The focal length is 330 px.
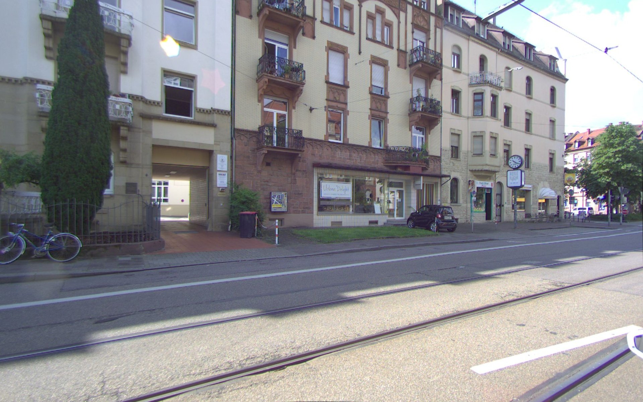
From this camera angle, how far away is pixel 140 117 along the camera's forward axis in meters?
14.5

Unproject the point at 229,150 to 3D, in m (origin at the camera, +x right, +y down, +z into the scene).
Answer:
(-4.82, -2.60, 16.87)

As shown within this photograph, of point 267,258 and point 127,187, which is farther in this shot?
point 127,187

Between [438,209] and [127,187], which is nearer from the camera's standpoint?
[127,187]

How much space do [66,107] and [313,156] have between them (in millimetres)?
12391

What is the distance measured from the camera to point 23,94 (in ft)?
40.7

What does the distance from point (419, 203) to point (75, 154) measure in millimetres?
21333

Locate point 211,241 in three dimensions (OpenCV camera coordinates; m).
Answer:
(-4.01, 1.31, 11.80)

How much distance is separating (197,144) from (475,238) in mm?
14427

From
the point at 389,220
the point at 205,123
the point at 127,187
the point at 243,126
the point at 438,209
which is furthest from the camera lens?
the point at 389,220

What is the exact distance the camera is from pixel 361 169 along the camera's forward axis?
2162 cm

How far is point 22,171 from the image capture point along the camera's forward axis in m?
8.93

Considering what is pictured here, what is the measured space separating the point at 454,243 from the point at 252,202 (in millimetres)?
8959

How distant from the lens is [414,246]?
41.3ft

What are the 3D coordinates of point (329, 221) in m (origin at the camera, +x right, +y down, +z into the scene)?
(0.35, 1.09, 20.28)

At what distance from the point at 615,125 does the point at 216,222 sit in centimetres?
5750

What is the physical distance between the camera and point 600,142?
4748 cm

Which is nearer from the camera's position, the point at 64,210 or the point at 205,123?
the point at 64,210

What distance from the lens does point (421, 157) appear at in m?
23.6

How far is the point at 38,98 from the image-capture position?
41.4 ft

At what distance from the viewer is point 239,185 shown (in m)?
17.1

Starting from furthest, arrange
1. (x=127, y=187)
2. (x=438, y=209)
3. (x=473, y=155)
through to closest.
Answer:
(x=473, y=155) → (x=438, y=209) → (x=127, y=187)

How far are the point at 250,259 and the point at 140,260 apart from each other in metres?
2.82
